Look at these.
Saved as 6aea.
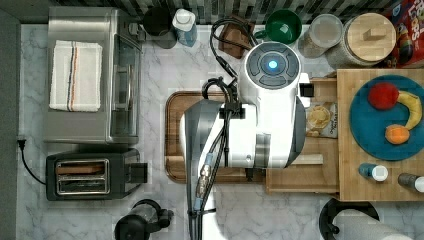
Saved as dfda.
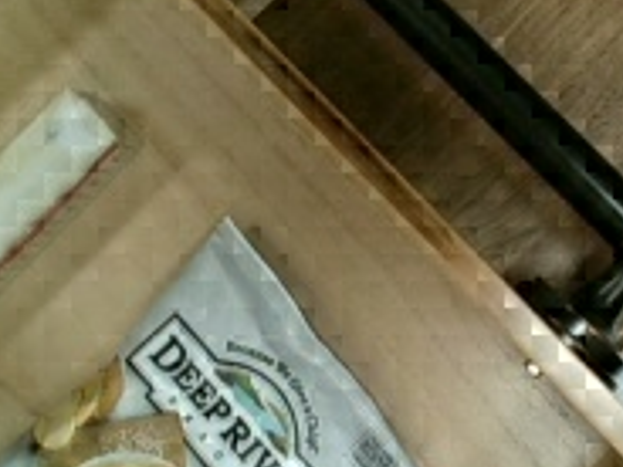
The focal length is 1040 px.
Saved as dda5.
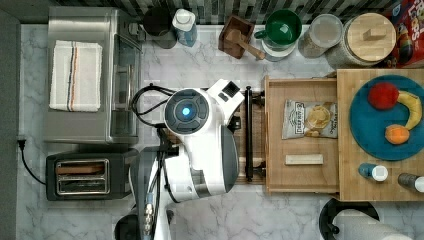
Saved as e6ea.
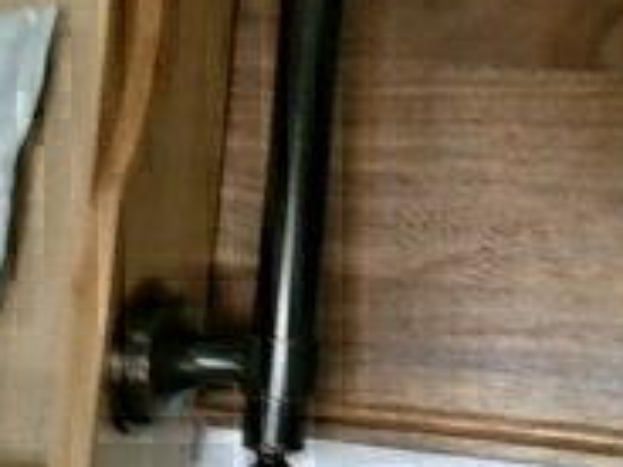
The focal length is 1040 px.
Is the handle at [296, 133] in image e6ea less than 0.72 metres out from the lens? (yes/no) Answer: Yes
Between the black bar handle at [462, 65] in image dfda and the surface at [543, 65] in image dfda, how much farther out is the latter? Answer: 0.062 metres
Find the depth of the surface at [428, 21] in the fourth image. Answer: 0.407 metres
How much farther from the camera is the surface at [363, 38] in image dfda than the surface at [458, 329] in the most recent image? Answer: 0.061 metres
